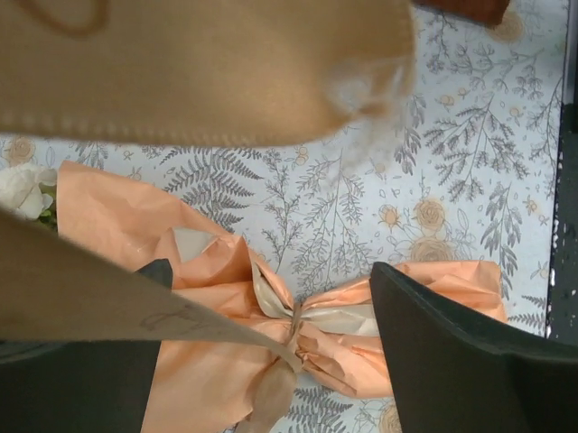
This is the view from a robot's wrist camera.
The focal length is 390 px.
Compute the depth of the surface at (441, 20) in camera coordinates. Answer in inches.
about 16.2 inches

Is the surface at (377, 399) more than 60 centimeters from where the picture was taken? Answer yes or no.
no

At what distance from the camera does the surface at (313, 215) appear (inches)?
about 14.5 inches

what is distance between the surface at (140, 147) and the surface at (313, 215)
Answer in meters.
about 0.183 meters

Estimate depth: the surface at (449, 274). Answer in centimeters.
about 32.5 centimeters

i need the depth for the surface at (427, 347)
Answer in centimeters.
about 9.6 centimeters

